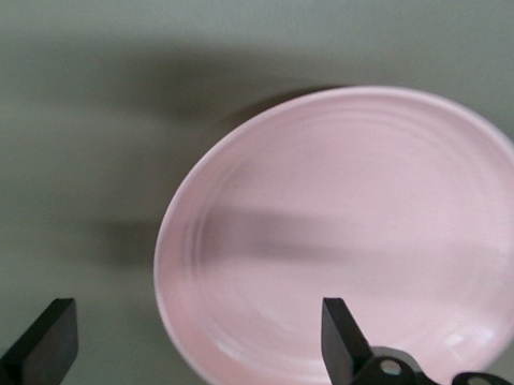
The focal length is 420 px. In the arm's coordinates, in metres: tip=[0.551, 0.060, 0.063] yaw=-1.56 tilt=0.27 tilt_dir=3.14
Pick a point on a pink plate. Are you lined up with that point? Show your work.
Pink plate: at (381, 198)
Where the gripper would land: (207, 221)
Gap right in the picture ≈ 0.096 m
Gap up in the picture ≈ 0.009 m
Picture right, in the arm's axes = (cos(yaw), sin(yaw)) = (cos(-1.56), sin(-1.56)) = (0.011, -1.000)
Picture up, in the arm's axes = (-sin(yaw), cos(yaw)) = (1.000, 0.011)
Move = gap right · picture right + gap up · picture up = 0.096 · (0.011, -1.000) + 0.009 · (1.000, 0.011) = (0.010, -0.096) m
Target = tip + move = (0.551, 0.060) + (0.010, -0.096) = (0.561, -0.036) m
Length of the move = √(0.010² + (-0.096)²) = 0.097 m
Lined up (within 0.02 m)? 0.097 ≥ 0.02, so no
